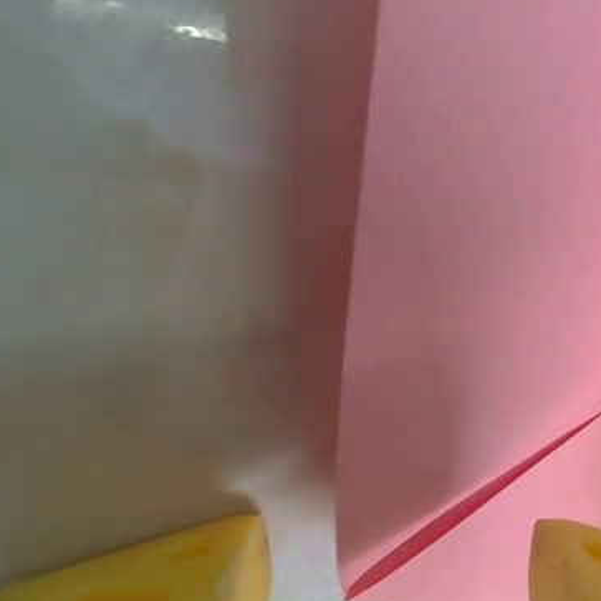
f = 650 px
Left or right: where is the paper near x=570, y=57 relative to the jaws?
Right
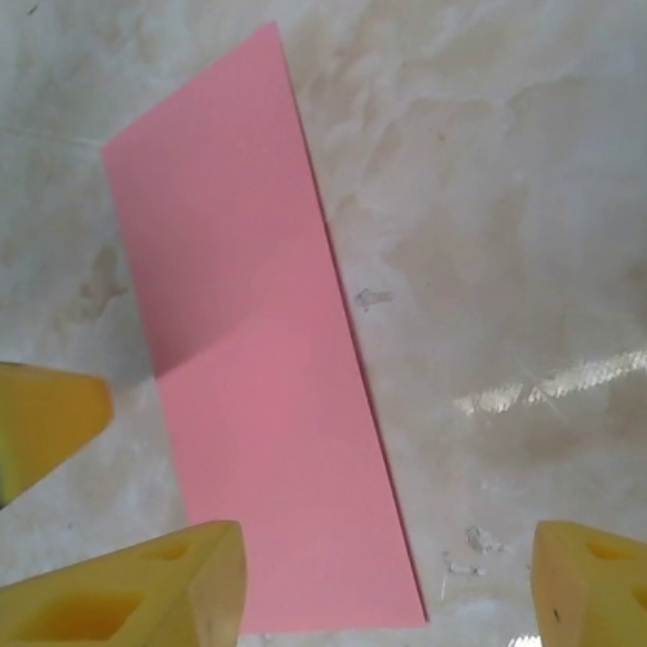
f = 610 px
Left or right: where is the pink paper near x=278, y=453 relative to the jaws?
Left
